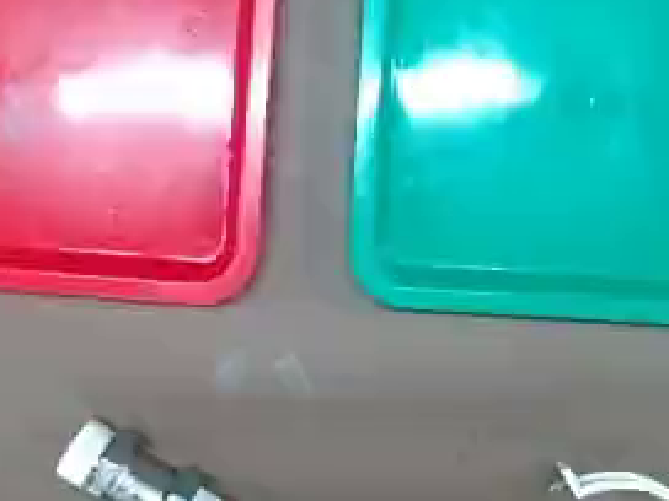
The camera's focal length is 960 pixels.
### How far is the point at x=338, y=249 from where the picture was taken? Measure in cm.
60 cm

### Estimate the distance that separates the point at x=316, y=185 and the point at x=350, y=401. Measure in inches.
5 in

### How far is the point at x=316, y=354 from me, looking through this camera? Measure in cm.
60 cm

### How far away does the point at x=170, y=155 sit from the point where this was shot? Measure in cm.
60 cm

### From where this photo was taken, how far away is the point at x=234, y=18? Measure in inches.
23 in

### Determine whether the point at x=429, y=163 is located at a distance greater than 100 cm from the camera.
no

